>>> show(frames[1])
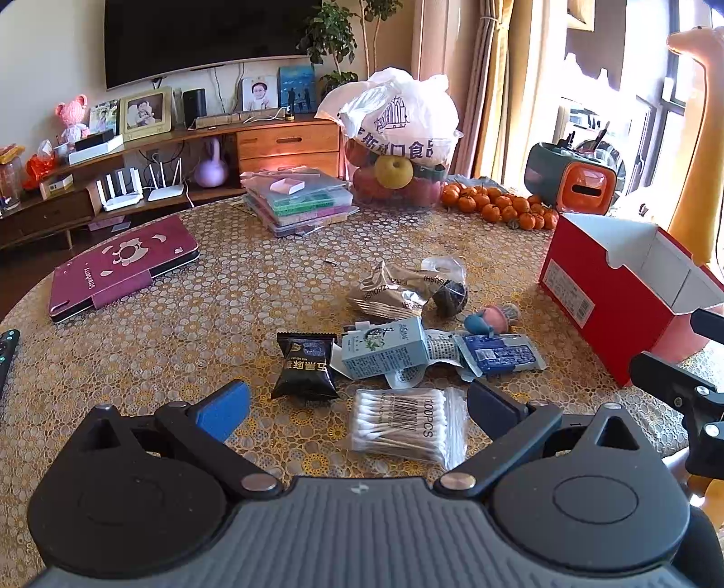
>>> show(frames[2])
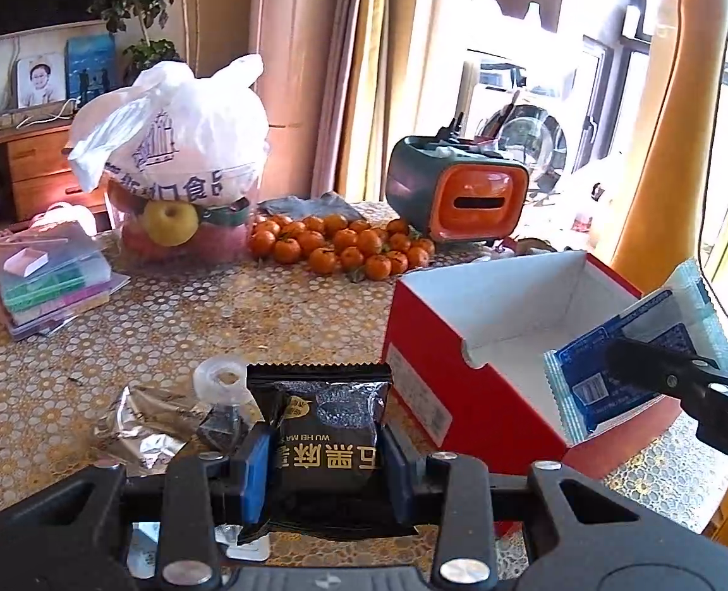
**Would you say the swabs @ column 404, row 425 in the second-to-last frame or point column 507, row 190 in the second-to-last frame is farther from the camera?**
Looking at the swabs @ column 404, row 425 in the second-to-last frame and point column 507, row 190 in the second-to-last frame, the one further back is point column 507, row 190 in the second-to-last frame.

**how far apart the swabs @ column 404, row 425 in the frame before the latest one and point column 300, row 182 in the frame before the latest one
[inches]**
The swabs @ column 404, row 425 in the frame before the latest one and point column 300, row 182 in the frame before the latest one are 16.8 in apart.

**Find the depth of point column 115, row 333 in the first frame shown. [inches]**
The range from the camera to point column 115, row 333 in the first frame shown is 12.7 in.

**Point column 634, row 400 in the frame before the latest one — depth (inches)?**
From where the picture was taken, point column 634, row 400 in the frame before the latest one is about 10.5 in away.

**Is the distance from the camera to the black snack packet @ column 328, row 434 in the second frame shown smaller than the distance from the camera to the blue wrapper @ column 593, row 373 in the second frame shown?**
yes

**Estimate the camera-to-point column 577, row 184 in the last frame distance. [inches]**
Point column 577, row 184 in the last frame is at a depth of 95.8 in.

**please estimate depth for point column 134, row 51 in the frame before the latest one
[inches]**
Point column 134, row 51 in the frame before the latest one has a depth from the camera of 43.5 in.

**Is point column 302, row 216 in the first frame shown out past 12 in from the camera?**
yes

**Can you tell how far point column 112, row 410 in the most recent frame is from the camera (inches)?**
Point column 112, row 410 in the most recent frame appears at a camera distance of 12.1 in.

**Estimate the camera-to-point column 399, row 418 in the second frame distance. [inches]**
The distance between the lens and point column 399, row 418 in the second frame is 16.1 in.

